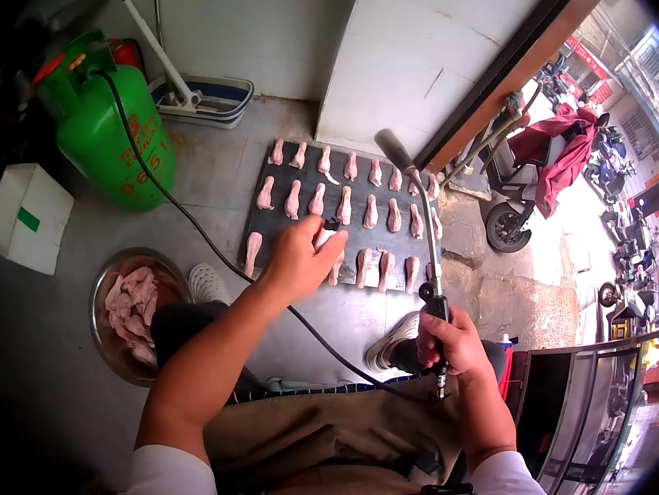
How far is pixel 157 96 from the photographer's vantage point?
0.79 meters

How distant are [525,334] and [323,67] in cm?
246.8

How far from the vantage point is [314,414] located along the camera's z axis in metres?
0.37

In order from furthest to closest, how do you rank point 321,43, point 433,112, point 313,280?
point 321,43 > point 433,112 > point 313,280

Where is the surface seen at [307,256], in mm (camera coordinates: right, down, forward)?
(-25, 10, 287)

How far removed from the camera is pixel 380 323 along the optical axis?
2.740ft

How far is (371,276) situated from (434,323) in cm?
56.0

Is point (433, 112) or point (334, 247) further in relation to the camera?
point (433, 112)

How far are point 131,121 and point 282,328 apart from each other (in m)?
0.69

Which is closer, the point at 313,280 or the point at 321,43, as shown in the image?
the point at 313,280

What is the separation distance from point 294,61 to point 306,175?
0.58 m

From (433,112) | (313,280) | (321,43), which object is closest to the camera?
(313,280)

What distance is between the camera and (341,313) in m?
0.82

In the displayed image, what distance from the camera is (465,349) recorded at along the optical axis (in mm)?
266

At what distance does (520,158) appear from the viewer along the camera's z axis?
54.31 inches

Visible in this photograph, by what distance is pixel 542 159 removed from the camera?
1.15 m

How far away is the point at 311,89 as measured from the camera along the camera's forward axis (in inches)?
38.83

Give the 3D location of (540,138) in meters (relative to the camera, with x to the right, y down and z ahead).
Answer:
(1.401, -0.707, 1.123)

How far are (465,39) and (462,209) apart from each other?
34.58 inches

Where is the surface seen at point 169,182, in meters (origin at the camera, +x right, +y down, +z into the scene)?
(-0.575, -0.228, 0.756)

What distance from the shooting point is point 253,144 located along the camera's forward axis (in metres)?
0.93

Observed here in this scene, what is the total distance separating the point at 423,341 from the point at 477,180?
4.075 ft
